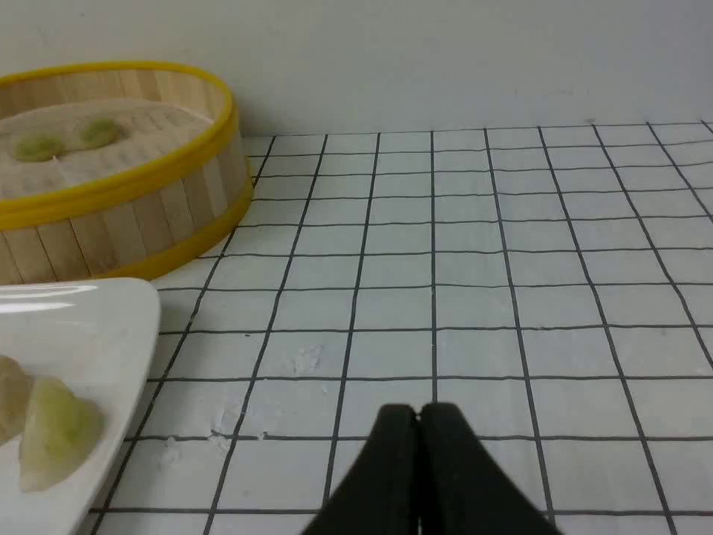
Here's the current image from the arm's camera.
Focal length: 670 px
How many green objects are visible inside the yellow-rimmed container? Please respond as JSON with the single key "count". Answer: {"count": 2}
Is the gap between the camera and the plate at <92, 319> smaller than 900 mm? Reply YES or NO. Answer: YES
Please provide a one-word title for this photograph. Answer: Tabletop
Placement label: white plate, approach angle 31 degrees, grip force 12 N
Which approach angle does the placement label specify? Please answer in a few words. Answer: 31 degrees
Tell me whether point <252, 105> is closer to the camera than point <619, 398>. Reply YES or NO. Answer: NO
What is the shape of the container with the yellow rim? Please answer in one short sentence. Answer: The container is round.
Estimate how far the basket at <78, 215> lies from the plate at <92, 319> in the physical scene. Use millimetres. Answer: 64
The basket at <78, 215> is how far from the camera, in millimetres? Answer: 404
